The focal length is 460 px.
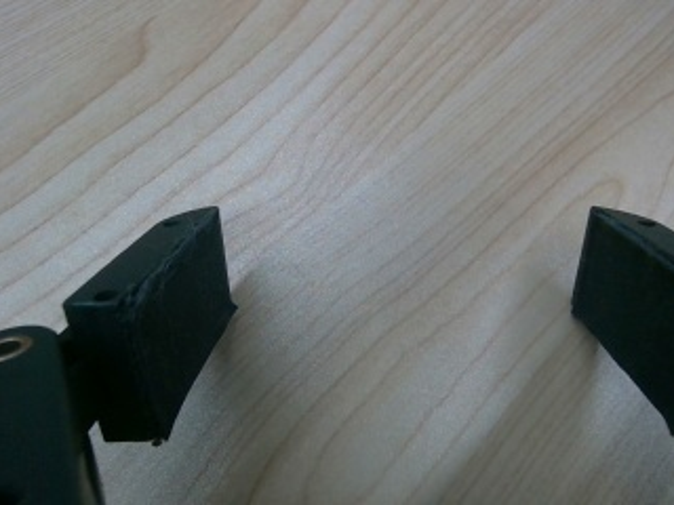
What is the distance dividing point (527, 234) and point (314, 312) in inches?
2.18

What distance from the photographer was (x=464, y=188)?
0.380 feet

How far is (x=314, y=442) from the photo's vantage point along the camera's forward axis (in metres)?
0.095

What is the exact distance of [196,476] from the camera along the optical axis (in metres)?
0.095

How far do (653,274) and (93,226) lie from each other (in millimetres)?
122

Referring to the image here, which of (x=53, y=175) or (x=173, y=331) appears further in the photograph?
(x=53, y=175)

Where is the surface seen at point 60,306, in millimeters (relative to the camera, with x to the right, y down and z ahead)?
(-63, 12, 110)

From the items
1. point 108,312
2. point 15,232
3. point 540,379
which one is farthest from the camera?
point 15,232

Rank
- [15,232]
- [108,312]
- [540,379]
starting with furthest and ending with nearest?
[15,232]
[540,379]
[108,312]

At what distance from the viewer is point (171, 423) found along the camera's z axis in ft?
0.251

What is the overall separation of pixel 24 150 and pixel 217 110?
2.02 inches

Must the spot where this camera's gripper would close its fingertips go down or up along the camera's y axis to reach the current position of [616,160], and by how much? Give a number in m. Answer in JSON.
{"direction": "up", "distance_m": 0.020}

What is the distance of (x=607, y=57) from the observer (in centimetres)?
12.9

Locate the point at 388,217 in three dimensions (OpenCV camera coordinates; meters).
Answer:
(0.013, -0.009, 0.114)

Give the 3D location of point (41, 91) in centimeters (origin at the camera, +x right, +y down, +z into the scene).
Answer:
(-8.2, -4.5, 13.5)

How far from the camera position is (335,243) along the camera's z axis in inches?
4.42

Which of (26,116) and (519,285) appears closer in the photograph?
(519,285)

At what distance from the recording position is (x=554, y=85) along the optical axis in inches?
4.99

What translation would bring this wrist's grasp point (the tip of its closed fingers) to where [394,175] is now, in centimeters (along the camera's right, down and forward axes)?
(0.1, -1.5, 1.1)

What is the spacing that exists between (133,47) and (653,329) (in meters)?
0.150

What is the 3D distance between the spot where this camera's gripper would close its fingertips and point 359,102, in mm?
43

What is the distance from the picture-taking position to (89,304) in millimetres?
65

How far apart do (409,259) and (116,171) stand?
79mm

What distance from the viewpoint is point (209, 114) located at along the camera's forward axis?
128 mm

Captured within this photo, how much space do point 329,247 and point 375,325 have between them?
0.073 ft

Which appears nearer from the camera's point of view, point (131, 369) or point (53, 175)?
point (131, 369)

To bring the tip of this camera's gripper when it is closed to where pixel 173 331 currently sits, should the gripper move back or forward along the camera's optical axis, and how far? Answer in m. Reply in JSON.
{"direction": "back", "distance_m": 0.031}
